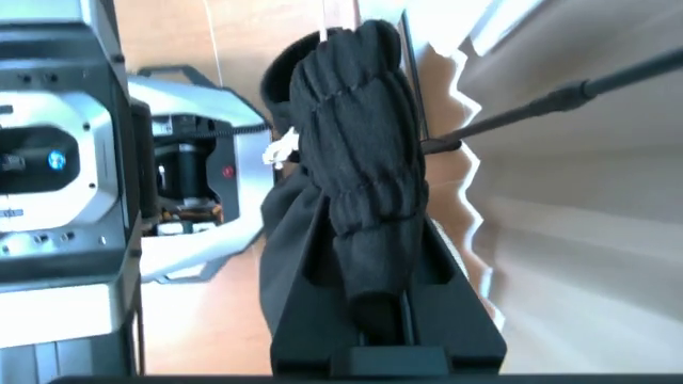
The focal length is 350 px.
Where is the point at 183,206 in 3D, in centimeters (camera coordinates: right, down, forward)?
(-44.6, 4.2, 98.4)

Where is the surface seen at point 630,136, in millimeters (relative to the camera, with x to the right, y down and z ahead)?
(502, -96, 582)

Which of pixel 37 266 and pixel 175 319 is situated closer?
pixel 37 266

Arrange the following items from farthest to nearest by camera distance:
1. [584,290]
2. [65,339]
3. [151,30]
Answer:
[151,30]
[584,290]
[65,339]

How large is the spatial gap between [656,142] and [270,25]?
109.7cm

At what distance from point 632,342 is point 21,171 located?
3.423ft

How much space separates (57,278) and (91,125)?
0.532ft

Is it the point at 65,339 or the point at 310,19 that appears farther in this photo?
the point at 310,19

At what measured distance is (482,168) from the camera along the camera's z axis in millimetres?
1126

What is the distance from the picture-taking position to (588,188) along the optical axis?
70.0 cm

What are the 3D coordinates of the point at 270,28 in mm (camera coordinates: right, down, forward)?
(-233, -565, 1178)

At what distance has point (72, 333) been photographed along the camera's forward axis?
0.334 metres

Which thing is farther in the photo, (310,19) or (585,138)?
(310,19)

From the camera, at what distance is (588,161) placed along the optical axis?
0.688 metres

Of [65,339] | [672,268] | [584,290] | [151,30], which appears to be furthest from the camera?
[151,30]

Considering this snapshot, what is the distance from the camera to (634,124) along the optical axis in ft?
1.871

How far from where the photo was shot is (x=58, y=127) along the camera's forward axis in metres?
0.352

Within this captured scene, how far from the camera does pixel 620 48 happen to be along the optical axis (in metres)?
0.565

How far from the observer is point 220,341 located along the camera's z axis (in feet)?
4.078

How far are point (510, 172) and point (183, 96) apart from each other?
0.934m

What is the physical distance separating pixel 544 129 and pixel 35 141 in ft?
3.032

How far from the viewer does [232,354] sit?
49.12 inches

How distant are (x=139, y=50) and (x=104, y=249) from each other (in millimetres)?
1043
